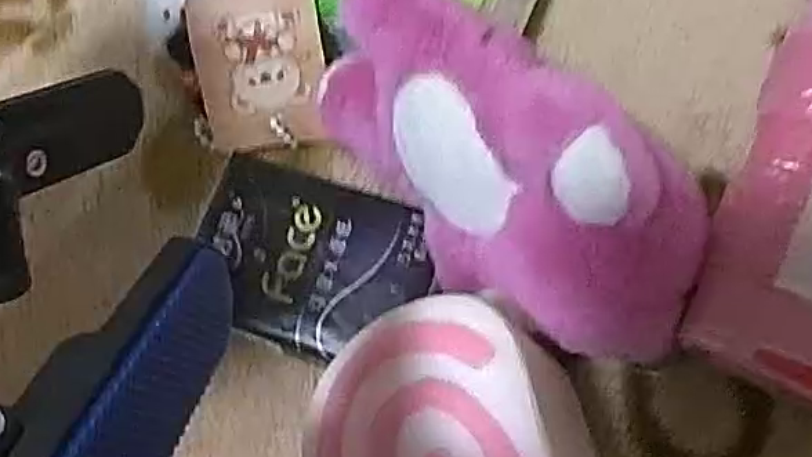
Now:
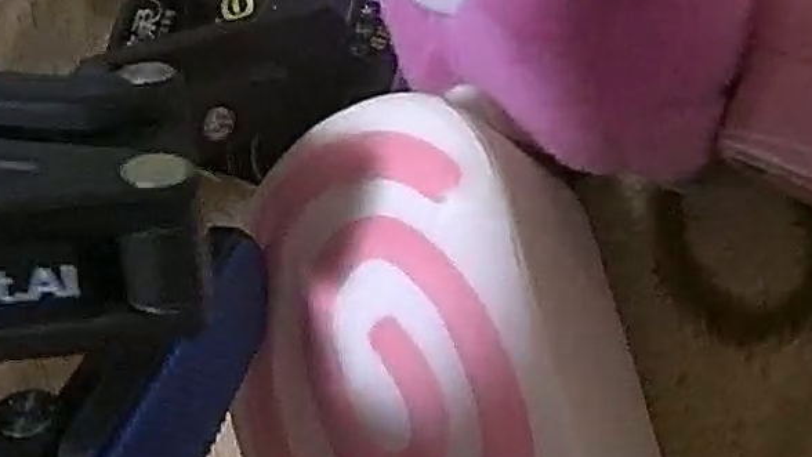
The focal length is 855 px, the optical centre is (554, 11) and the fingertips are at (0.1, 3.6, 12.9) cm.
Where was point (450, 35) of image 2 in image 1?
[483, 253]
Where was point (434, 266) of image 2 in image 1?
[475, 413]
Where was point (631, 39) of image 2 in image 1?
[618, 261]
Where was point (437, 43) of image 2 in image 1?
[471, 258]
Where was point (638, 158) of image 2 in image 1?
[620, 345]
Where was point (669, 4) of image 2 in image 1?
[647, 238]
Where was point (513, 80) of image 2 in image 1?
[530, 287]
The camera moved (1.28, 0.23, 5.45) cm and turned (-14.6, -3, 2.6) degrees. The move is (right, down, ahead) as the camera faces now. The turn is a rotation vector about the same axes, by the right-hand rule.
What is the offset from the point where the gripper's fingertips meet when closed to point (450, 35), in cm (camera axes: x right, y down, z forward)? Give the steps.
Same point in image 1: (483, 253)
Lens distortion: small
With the camera's turn undone = (483, 253) rotated by (14.6, 3, -2.6) degrees = (536, 30)
Shift in x = 536 - 450 = 86 px
Pixels from centre = 536 - 554 = -18 px
Depth = (focal length × move right - pixels from centre × move ahead) / shift = (855 × 1.28 - (-18) × 5.45) / 86 = (1094.4 - (-98.1)) / 86 = 1192.5 / 86 = 13.9 cm
Right of the camera = (x - centre x) × depth / focal length = (450 - 554) × 13.9 / 855 = -1.7 cm
Down from the camera = (y - centre y) × depth / focal length = (35 - 11) × 13.9 / 855 = 0.4 cm
Offset = (right, down, depth) - fingertips = (-1.7, 0.4, 13.9) - (0.1, 3.6, 12.9) = (-1.8, -3.2, 1.0) cm
If I closed now, would that point be between the fingertips? no
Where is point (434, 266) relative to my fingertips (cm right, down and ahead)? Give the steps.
Same point in image 1: (475, 413)
Lens distortion: noticeable, but triangulation still works here
With the camera's turn undone = (475, 413) rotated by (14.6, 3, -2.6) degrees = (537, 172)
Shift in x = 537 - 434 = 103 px
Pixels from centre = 537 - 554 = -17 px
Depth = (focal length × move right - pixels from centre × move ahead) / shift = (855 × 1.28 - (-17) × 5.45) / 103 = (1094.4 - (-92.65)) / 103 = 1187.05 / 103 = 11.5 cm
Right of the camera ≈ -1.7 cm
Down from the camera ≈ 3.6 cm
Offset = (right, down, depth) - fingertips = (-1.7, 3.6, 11.5) - (0.1, 3.6, 12.9) = (-1.8, 0.0, -1.4) cm
If I closed now, would that point be between the fingertips? yes
